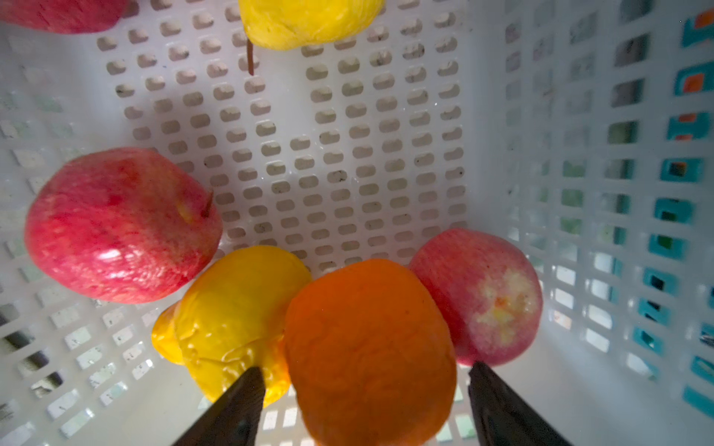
- How much farther than the surface at column 358, row 277 is the surface at column 308, row 65 from the camera?
1) 0.03 m 2) 0.02 m
- 1) 0.03 m
- The surface at column 415, row 359 is how far from the camera?
1) 0.05 m 2) 0.07 m 3) 0.19 m 4) 0.12 m
- 2) 0.07 m
- I'd like the distance from the camera to the surface at column 69, row 400.
1) 0.06 m 2) 0.11 m
- 2) 0.11 m
- Between the surface at column 374, row 354 and the surface at column 107, row 329, which is at greater depth?
1) the surface at column 107, row 329 2) the surface at column 374, row 354
- 1) the surface at column 107, row 329
- Tell me how far into the scene the surface at column 614, row 173 sits, measured from the camera.
1) 0.09 m 2) 0.04 m 3) 0.13 m 4) 0.06 m
- 1) 0.09 m
